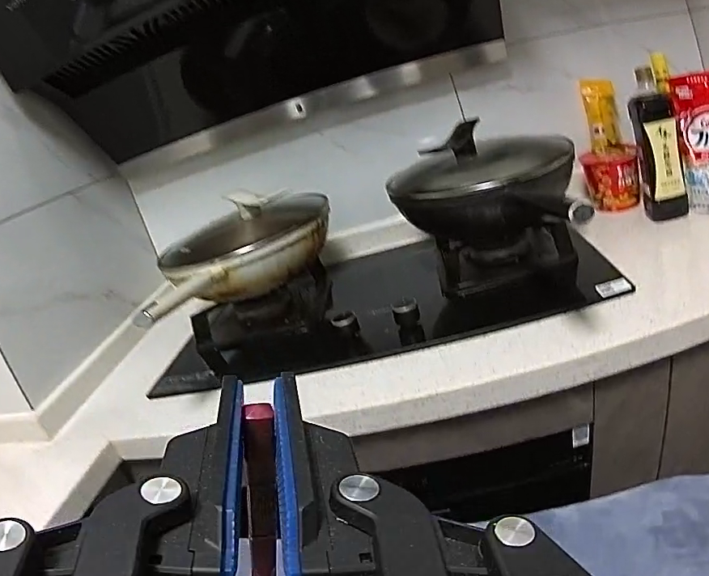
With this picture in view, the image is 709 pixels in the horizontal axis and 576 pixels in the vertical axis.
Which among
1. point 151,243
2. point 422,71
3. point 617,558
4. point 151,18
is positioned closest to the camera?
point 617,558

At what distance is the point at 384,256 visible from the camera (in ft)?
3.464

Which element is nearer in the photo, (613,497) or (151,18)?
(613,497)

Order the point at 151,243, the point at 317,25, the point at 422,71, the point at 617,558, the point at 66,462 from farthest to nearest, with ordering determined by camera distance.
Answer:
the point at 151,243 > the point at 422,71 > the point at 317,25 > the point at 66,462 > the point at 617,558

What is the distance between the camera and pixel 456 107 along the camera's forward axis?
1012 millimetres

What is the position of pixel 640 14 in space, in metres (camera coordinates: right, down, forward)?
(0.690, -0.595, 0.887)

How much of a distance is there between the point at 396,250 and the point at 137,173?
61.5 cm

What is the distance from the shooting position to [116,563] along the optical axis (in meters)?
0.054

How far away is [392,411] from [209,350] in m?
0.389

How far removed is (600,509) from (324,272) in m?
0.713

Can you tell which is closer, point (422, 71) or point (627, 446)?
point (627, 446)

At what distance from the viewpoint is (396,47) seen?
0.884m

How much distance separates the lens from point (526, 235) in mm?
818

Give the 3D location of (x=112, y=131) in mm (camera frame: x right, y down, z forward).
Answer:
(-510, -338, 948)

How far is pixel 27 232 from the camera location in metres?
0.745

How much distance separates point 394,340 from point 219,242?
326 millimetres

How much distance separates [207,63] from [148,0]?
0.714 ft

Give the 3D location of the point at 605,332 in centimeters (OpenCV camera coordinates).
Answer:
(31.7, 5.6, 57.2)

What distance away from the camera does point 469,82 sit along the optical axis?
98.7 cm

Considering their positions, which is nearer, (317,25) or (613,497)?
(613,497)

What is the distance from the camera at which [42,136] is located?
0.821 m

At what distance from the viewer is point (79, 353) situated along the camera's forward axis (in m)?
0.822

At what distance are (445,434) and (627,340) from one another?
25.6 centimetres
